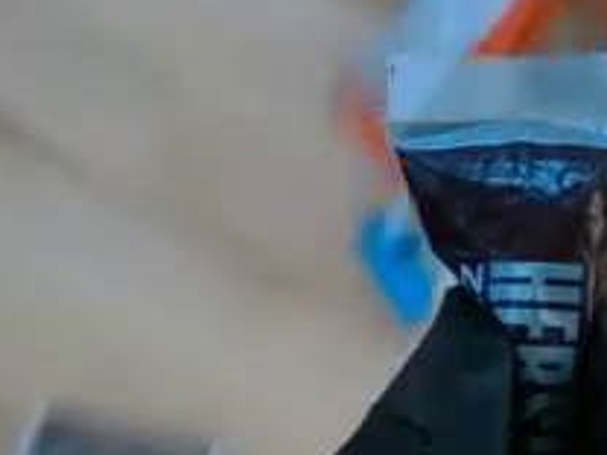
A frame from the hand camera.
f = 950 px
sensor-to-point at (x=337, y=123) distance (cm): 31
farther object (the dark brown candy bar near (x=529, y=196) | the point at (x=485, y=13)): point at (x=485, y=13)
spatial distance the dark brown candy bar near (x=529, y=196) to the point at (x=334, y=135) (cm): 22
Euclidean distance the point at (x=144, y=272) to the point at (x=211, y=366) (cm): 4
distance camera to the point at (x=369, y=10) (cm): 30
